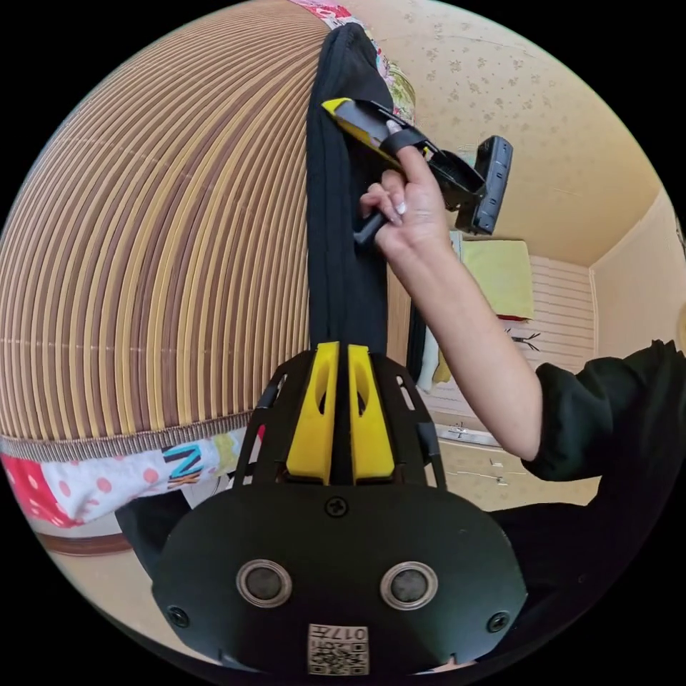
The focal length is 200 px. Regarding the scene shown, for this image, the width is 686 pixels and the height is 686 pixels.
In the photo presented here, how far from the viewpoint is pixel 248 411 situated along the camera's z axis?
7.19 inches

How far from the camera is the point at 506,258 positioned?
1.915 metres

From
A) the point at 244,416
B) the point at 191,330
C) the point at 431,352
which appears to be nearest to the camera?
the point at 191,330

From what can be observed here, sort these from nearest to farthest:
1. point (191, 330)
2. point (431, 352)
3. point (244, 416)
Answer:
point (191, 330)
point (244, 416)
point (431, 352)

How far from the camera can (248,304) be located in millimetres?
173

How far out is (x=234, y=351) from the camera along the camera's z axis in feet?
0.543

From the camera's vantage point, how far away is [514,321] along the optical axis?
83.27 inches

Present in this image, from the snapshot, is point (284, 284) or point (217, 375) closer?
point (217, 375)

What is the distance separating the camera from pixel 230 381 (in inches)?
6.42

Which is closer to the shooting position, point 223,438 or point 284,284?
point 223,438

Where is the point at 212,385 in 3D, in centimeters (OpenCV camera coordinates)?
(-11.4, 2.9, 14.7)

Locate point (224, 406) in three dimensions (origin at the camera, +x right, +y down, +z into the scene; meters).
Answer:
(-0.111, 0.050, 0.158)

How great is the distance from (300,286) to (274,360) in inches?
3.71

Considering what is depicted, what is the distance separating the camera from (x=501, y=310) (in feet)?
6.637

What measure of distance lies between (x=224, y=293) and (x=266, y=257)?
61 mm

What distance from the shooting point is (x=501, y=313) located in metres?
2.026

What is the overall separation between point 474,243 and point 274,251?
2.860 metres

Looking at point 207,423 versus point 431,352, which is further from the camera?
point 431,352

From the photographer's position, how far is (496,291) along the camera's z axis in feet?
6.647

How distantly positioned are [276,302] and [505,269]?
2874 mm

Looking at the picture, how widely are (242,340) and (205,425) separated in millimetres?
84

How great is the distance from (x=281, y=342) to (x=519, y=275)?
2.947 m

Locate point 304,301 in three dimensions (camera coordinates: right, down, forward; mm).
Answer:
(-54, -62, 244)
